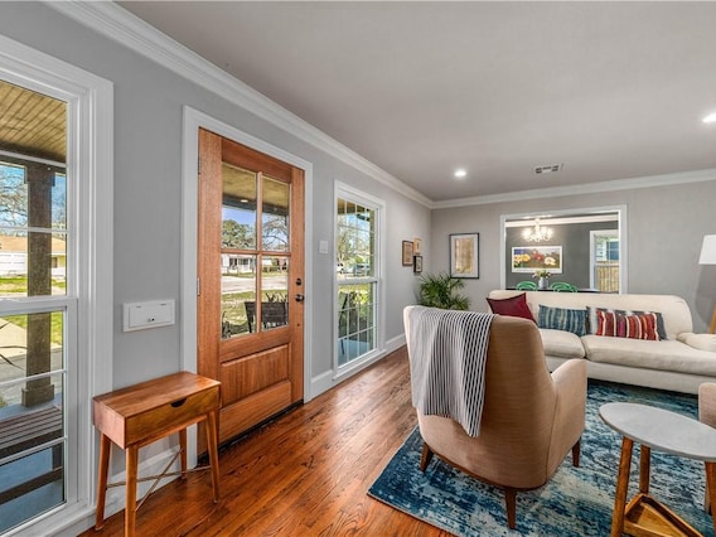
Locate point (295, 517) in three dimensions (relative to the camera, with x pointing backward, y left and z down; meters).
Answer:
(-1.50, 0.30, 1.19)

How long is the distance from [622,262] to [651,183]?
1.09m

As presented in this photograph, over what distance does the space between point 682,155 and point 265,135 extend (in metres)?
4.28

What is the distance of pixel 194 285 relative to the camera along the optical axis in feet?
6.14

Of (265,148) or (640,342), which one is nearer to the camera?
(265,148)

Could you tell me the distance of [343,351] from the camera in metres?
3.44

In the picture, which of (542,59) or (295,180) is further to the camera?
(295,180)

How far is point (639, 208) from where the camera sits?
4.09 m

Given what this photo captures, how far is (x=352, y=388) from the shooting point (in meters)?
3.04

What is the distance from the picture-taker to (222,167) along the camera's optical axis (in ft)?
6.81

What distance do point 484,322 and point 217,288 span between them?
5.29 ft

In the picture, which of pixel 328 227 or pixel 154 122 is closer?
pixel 154 122

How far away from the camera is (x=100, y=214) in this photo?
149 cm

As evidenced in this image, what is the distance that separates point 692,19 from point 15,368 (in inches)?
136

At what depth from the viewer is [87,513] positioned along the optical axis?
144 centimetres

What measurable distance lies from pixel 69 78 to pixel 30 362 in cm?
124

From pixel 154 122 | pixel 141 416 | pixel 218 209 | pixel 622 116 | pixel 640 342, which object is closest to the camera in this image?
pixel 141 416

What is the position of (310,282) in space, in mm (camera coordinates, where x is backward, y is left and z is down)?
(-2776, 413, 130)

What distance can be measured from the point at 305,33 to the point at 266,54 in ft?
1.01

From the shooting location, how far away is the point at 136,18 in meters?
1.56

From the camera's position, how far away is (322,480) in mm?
1743

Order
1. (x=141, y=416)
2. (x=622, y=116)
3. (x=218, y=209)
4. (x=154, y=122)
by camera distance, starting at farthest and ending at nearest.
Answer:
(x=622, y=116), (x=218, y=209), (x=154, y=122), (x=141, y=416)

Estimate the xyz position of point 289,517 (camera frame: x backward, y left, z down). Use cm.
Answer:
(-150, 33, 119)
